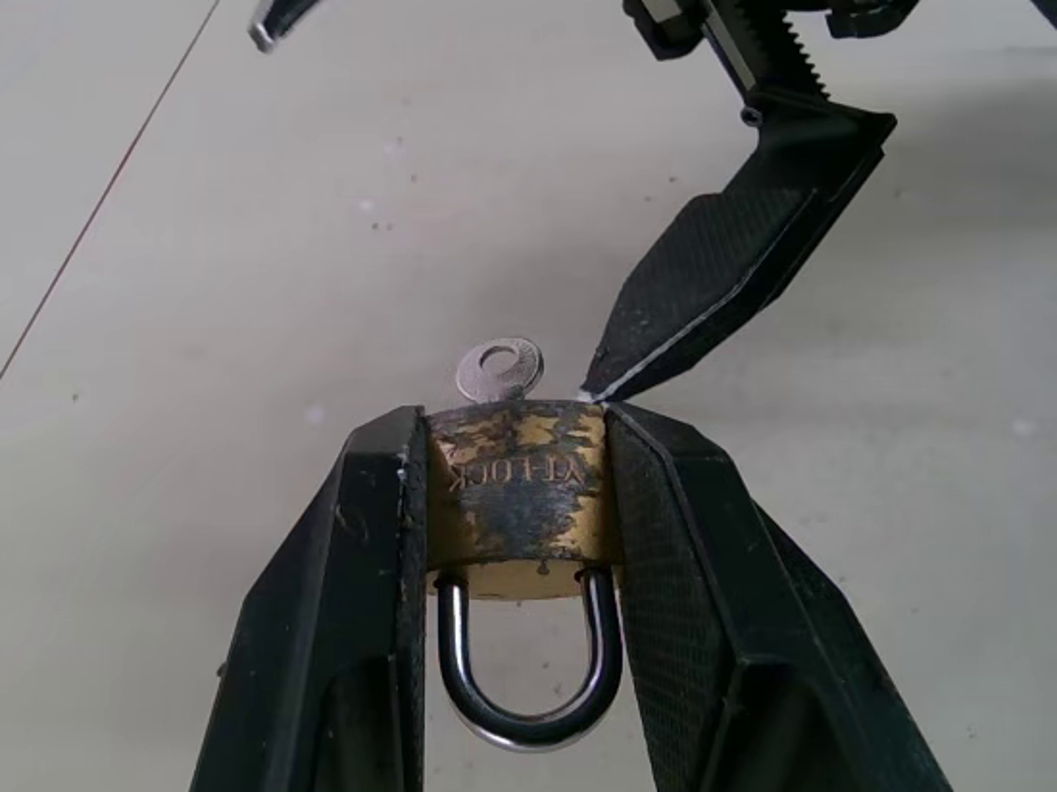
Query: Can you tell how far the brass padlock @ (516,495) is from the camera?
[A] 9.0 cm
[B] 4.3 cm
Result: A
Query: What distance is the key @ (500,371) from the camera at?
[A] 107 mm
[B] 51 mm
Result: A
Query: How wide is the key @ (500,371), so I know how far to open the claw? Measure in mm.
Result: 13 mm
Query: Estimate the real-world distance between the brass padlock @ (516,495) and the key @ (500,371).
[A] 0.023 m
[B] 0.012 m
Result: A
